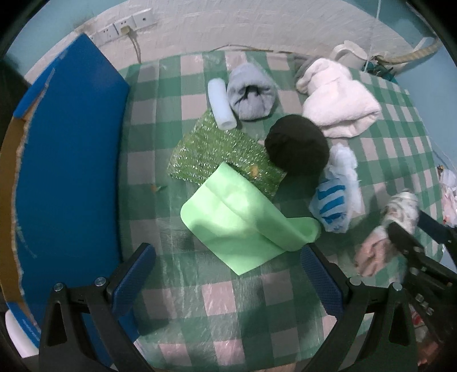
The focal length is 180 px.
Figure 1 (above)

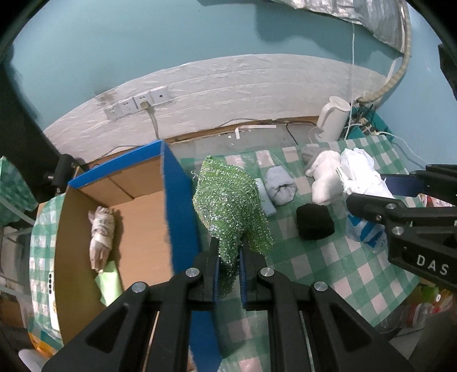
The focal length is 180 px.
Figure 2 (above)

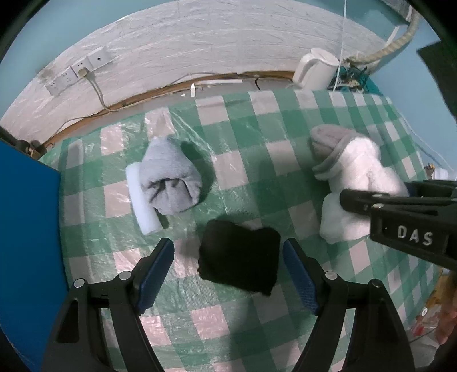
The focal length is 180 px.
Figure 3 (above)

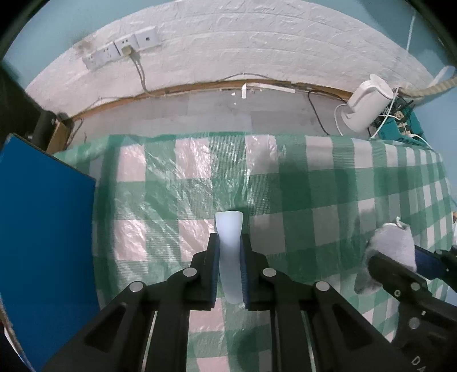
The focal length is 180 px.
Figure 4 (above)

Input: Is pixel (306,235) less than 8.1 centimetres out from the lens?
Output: No.
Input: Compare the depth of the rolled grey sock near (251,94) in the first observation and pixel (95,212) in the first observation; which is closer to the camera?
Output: Of the rolled grey sock near (251,94) in the first observation and pixel (95,212) in the first observation, the one in front from the camera's view is pixel (95,212) in the first observation.
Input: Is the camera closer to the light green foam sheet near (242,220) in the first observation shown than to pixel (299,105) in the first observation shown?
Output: Yes.
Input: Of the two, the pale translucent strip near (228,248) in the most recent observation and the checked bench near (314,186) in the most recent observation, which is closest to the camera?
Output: Checking the pale translucent strip near (228,248) in the most recent observation against the checked bench near (314,186) in the most recent observation, the one with less depth is the pale translucent strip.
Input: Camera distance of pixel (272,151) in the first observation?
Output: From the lens, pixel (272,151) in the first observation is about 15.5 centimetres away.
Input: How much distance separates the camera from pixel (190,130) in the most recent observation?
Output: Relative to the camera, pixel (190,130) in the most recent observation sits at a depth of 58.8 centimetres.
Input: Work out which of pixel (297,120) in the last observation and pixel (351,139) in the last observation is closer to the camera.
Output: Checking pixel (297,120) in the last observation against pixel (351,139) in the last observation, the one with less depth is pixel (351,139) in the last observation.
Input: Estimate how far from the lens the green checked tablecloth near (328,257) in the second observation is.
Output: The estimated depth of the green checked tablecloth near (328,257) in the second observation from the camera is 24.7 centimetres.
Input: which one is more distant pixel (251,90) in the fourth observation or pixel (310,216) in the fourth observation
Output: Out of pixel (251,90) in the fourth observation and pixel (310,216) in the fourth observation, the one further from the camera is pixel (251,90) in the fourth observation.
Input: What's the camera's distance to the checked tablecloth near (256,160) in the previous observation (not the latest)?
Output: Along the camera's viewing axis, the checked tablecloth near (256,160) in the previous observation (not the latest) is 17.0 centimetres out.
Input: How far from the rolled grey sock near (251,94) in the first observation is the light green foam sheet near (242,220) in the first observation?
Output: The direct distance between the light green foam sheet near (242,220) in the first observation and the rolled grey sock near (251,94) in the first observation works out to 12.6 centimetres.
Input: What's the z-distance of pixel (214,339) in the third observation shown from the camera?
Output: In camera coordinates, pixel (214,339) in the third observation shown has a depth of 12.3 centimetres.
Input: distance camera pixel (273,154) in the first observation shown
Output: From where the picture was taken, pixel (273,154) in the first observation shown is about 15.6 centimetres away.
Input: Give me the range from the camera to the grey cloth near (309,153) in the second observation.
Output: The grey cloth near (309,153) in the second observation appears at a camera distance of 27.7 centimetres.
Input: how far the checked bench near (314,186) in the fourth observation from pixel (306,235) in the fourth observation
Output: distance from the checked bench near (314,186) in the fourth observation to pixel (306,235) in the fourth observation is roughly 4.5 centimetres
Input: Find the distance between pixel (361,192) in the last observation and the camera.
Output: The distance between the lens and pixel (361,192) in the last observation is 14.4 centimetres.
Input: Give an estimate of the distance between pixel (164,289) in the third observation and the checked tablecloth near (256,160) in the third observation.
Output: A straight line from pixel (164,289) in the third observation to the checked tablecloth near (256,160) in the third observation would be 15.2 centimetres long.
